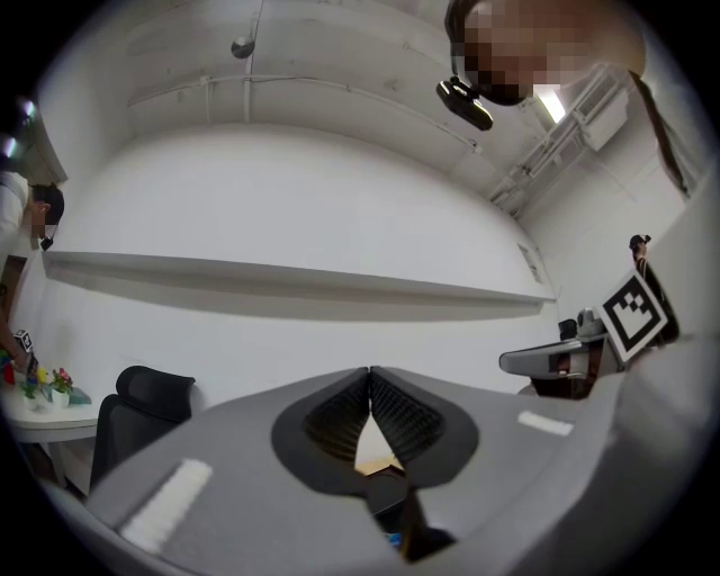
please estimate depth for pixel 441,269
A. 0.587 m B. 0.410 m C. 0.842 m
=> C
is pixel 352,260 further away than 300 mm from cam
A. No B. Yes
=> B
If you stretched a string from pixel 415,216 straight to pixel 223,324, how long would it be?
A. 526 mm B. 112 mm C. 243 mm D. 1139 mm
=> D
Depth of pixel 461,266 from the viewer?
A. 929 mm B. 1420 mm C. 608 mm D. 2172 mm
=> A
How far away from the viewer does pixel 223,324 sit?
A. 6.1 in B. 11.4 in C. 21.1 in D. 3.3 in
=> C
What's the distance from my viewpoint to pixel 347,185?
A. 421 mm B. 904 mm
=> B
